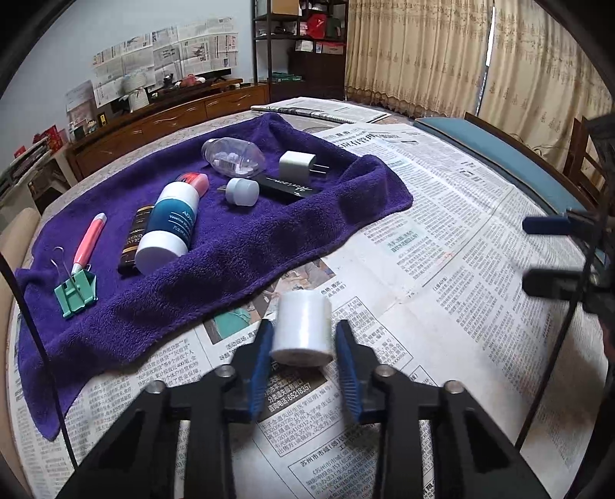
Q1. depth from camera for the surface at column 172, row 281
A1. 11.0 centimetres

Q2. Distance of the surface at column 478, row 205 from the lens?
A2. 22.0 centimetres

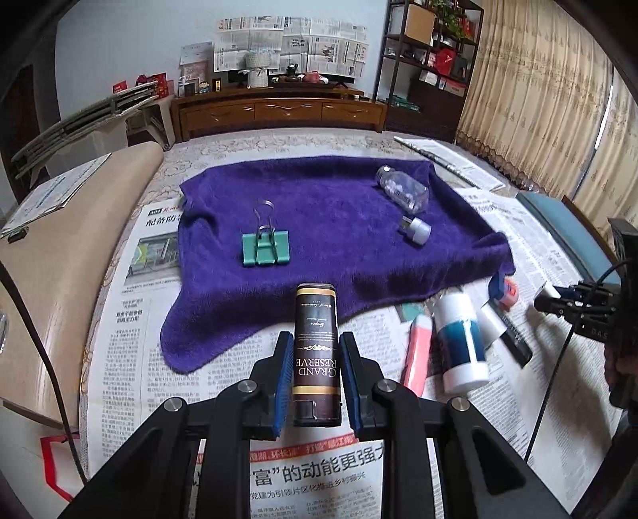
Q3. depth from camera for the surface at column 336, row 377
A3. 11.2 centimetres

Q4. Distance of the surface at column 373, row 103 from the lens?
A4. 175.5 centimetres

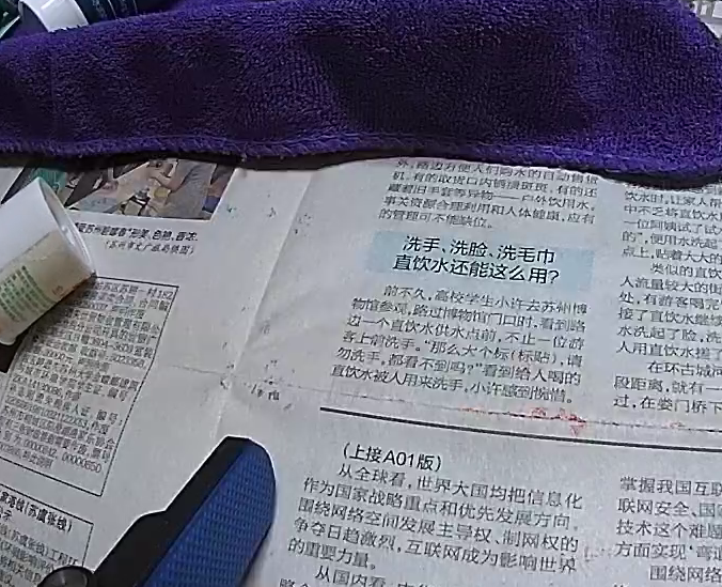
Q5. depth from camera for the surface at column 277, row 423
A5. 13.0 centimetres

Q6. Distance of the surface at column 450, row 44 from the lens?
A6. 13.8 centimetres

